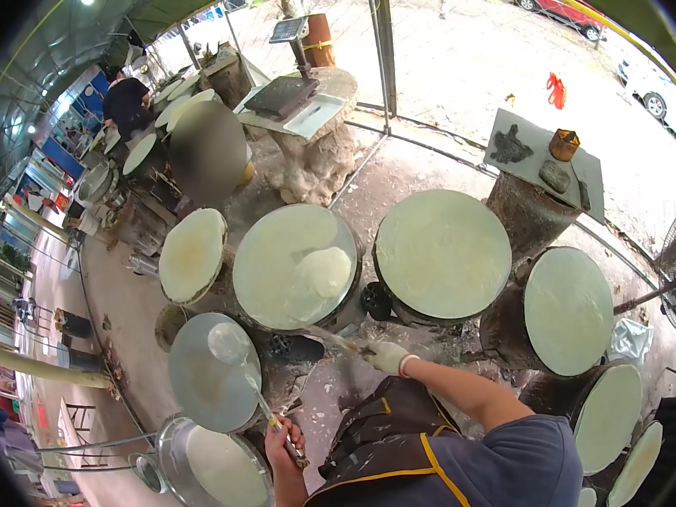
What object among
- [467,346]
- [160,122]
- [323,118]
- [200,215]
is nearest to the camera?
[200,215]

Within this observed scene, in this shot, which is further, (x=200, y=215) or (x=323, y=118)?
(x=323, y=118)

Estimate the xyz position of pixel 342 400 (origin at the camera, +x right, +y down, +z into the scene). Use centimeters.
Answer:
(1.8, 83.5, 130.2)

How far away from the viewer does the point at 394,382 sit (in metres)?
0.697

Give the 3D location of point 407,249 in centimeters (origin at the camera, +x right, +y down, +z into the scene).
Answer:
(18.8, -1.0, 68.7)

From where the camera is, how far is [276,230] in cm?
80.4

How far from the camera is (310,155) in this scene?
60.25 inches

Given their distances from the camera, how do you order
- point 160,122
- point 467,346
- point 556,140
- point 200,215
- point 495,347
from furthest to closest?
point 160,122
point 467,346
point 200,215
point 495,347
point 556,140

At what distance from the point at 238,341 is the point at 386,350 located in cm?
33.5

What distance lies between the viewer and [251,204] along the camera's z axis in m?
2.017

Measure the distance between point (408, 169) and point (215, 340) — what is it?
1759 mm

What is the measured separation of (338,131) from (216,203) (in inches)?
51.63

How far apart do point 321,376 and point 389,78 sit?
232.7 cm

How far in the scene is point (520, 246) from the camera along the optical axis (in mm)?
893

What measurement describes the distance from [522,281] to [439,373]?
421mm

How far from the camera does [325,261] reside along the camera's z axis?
0.722m

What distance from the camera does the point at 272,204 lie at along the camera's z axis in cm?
200.6

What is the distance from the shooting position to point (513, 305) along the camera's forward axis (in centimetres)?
66.9

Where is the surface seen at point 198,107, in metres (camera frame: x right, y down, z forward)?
(-1.013, -1.049, 1.450)

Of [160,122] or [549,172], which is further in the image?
[160,122]

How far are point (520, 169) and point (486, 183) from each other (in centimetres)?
120.9

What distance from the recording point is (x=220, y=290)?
3.343 feet
